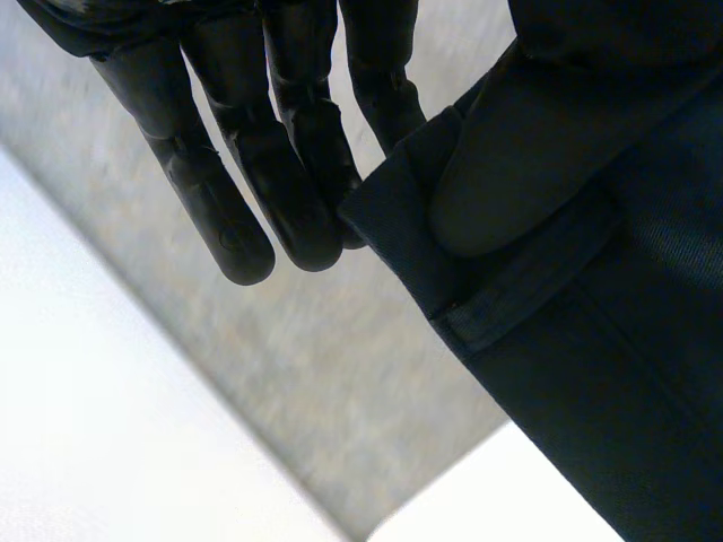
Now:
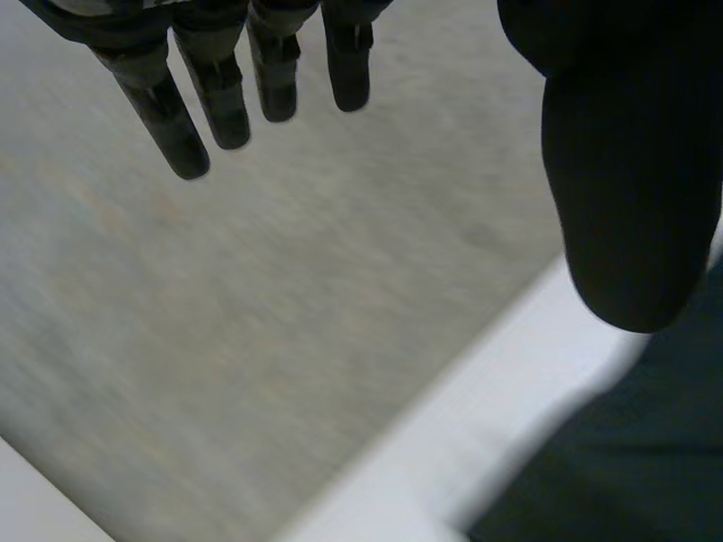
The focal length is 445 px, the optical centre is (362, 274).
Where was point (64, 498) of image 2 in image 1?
[257, 445]
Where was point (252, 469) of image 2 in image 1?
[395, 439]
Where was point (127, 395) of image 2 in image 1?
[303, 372]
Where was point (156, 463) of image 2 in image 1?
[322, 426]
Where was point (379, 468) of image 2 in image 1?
[502, 449]
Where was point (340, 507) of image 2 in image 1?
[469, 477]
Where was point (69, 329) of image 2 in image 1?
[263, 318]
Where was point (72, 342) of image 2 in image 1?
[265, 328]
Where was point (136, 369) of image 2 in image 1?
[310, 353]
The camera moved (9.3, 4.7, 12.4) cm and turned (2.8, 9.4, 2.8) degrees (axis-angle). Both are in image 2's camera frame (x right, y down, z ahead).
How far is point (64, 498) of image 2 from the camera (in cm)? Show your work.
Match in image 1: (257, 445)
Lens distortion: small
With the camera's turn undone = (257, 445) rotated by (-2.8, -9.4, -2.8) degrees = (183, 488)
Disparity in x = 183 - 64 = 119 px
Pixels from centre = 183 - 362 = -179 px
Depth = (focal length * move right - pixels from centre * move ahead) / disparity = (445 * 9.3 - (-179) * 12.4) / 119 = (4138.5 - (-2219.6)) / 119 = 6358.1 / 119 = 53.4 cm
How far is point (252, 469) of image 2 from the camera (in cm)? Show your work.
Match in image 1: (395, 439)
Lens distortion: small
With the camera's turn undone = (395, 439) rotated by (-2.8, -9.4, -2.8) degrees = (331, 464)
Disparity in x = 331 - 252 = 79 px
Pixels from centre = 331 - 362 = -31 px
Depth = (focal length * move right - pixels from centre * move ahead) / disparity = (445 * 9.3 - (-31) * 12.4) / 79 = (4138.5 - (-384.4)) / 79 = 4522.9 / 79 = 57.3 cm
